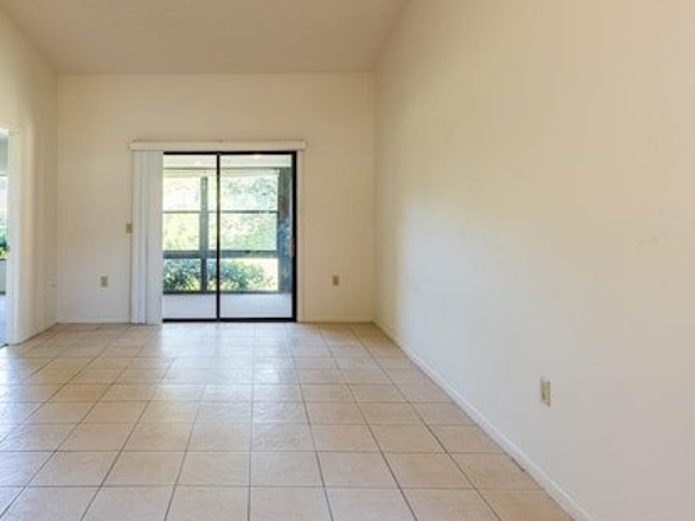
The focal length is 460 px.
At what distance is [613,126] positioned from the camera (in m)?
1.63

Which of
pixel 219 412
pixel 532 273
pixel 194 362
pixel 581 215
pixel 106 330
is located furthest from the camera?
pixel 106 330

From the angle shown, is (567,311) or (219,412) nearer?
(567,311)

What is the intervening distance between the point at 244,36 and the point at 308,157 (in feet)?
4.94

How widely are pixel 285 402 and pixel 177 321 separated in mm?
2846

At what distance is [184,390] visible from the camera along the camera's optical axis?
9.87 feet

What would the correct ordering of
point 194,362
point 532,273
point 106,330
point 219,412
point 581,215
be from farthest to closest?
point 106,330
point 194,362
point 219,412
point 532,273
point 581,215

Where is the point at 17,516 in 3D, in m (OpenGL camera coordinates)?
(-1.24, -0.96, -1.59)

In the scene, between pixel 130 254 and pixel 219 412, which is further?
pixel 130 254

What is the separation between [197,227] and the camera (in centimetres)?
540

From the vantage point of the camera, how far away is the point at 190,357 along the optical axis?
3.82 meters

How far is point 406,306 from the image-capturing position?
4184 millimetres

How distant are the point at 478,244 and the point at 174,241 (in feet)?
12.8

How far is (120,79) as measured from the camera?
4.98m

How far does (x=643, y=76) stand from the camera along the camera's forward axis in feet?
4.93

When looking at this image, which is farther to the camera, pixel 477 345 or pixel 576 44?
pixel 477 345

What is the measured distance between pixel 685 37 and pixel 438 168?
6.38ft

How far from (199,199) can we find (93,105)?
5.26 ft

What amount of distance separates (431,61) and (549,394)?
2.42 metres

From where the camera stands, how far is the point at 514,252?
7.53 feet

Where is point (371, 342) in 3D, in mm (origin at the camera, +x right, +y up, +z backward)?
(194, -788, -4567)

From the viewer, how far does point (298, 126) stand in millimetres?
5341

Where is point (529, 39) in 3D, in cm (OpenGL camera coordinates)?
(77, 96, -212)
